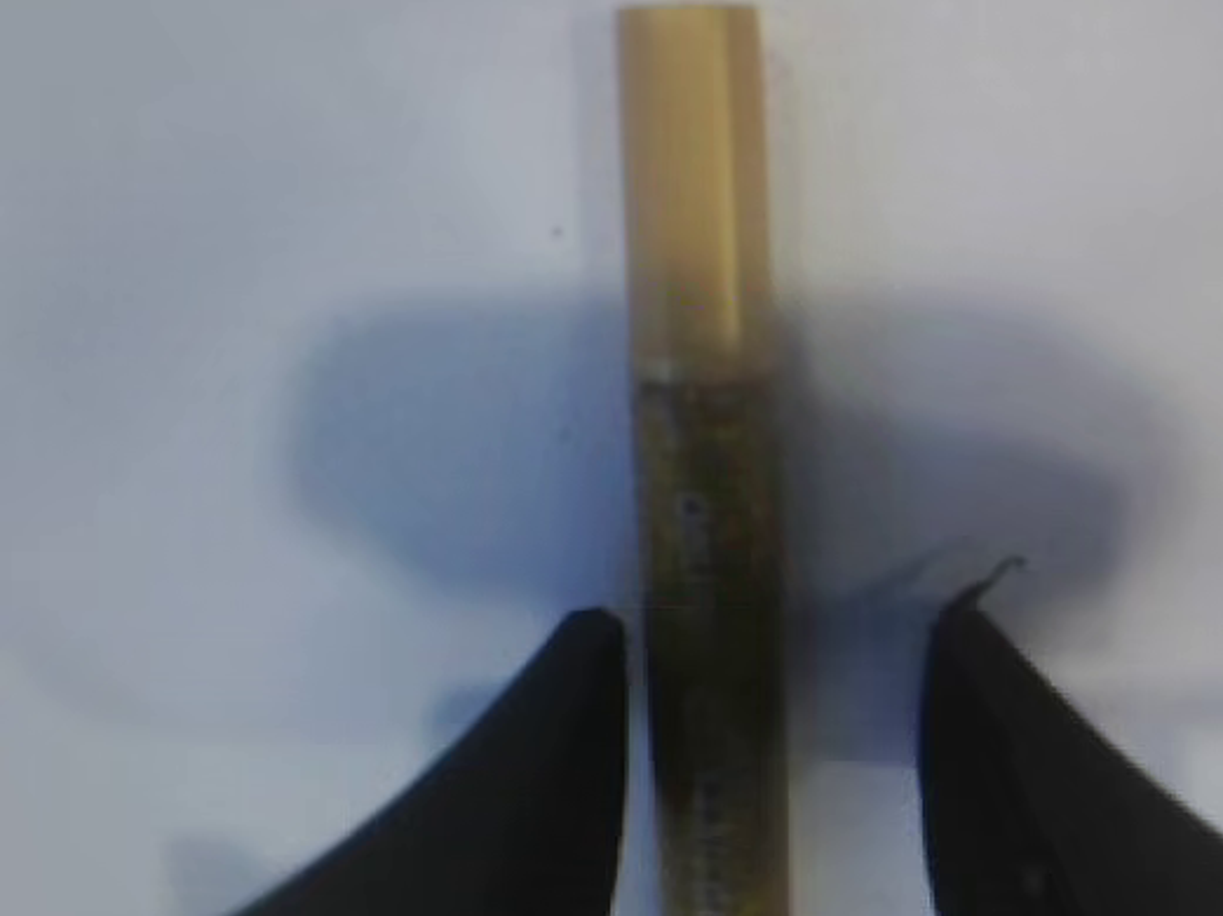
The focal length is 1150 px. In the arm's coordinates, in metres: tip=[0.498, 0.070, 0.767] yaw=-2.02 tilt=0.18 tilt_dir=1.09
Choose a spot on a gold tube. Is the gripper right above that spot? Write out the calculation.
Gold tube: pixel (691, 59)
Spot straight below the gripper: (773, 687)
Offset right in the picture ≈ -0.008 m
Offset up in the picture ≈ 0.064 m
Picture right, in the arm's axes = (cos(yaw), sin(yaw)) = (cos(-2.02), sin(-2.02)) = (-0.434, -0.901)
Picture up, in the arm's axes = (-sin(yaw), cos(yaw)) = (0.901, -0.434)
Move = offset right · picture right + offset up · picture up = -0.008 · (-0.434, -0.901) + 0.064 · (0.901, -0.434) = (0.061, -0.021) m
New position = tip + move = (0.498, 0.070) + (0.061, -0.021) = (0.559, 0.049) m
Length of the move = √(0.061² + (-0.021)²) = 0.065 m
Lined up (within 0.02 m)? 0.065 ≥ 0.02, so no
